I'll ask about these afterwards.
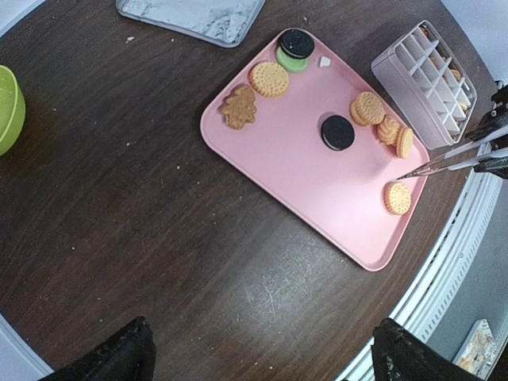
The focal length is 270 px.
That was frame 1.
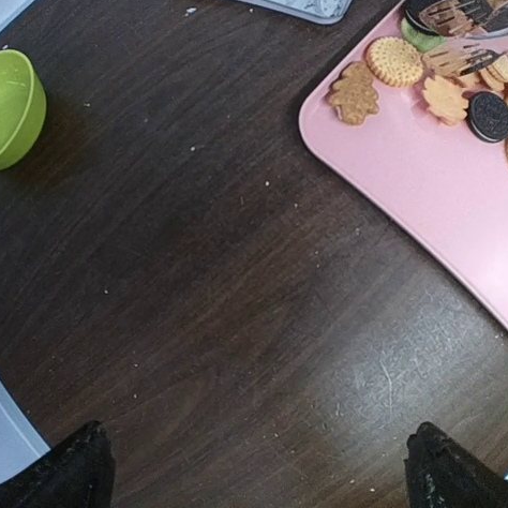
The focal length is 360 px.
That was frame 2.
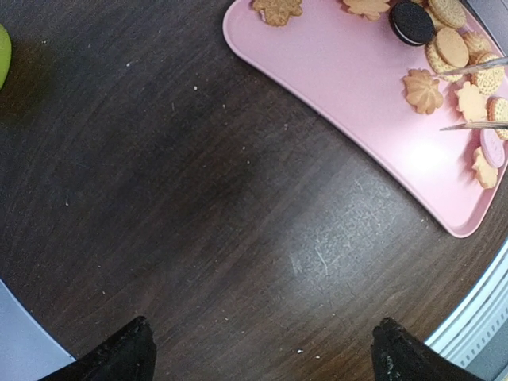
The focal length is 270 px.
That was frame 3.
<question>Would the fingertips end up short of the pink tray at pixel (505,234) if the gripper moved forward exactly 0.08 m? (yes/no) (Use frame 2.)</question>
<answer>yes</answer>
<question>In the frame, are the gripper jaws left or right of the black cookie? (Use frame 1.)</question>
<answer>left</answer>
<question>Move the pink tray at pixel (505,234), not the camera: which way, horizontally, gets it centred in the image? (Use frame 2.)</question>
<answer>left</answer>
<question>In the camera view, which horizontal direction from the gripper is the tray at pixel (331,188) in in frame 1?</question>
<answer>right</answer>
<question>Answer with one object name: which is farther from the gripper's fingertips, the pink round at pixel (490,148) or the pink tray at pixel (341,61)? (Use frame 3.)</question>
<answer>the pink round</answer>
